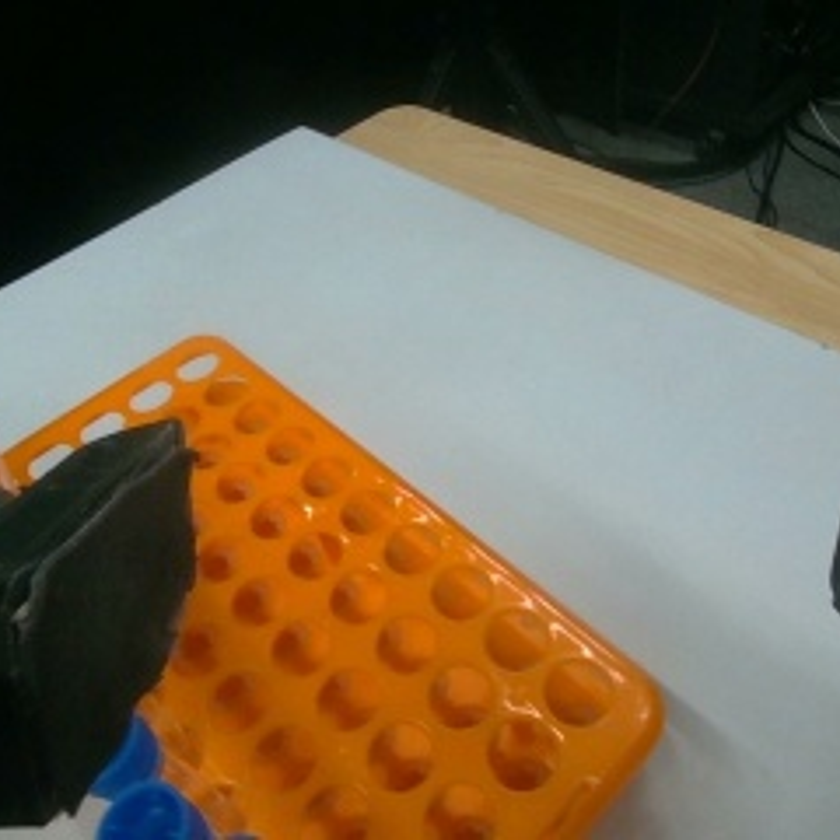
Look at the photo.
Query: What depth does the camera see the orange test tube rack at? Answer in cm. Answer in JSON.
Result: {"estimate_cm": 21.8}
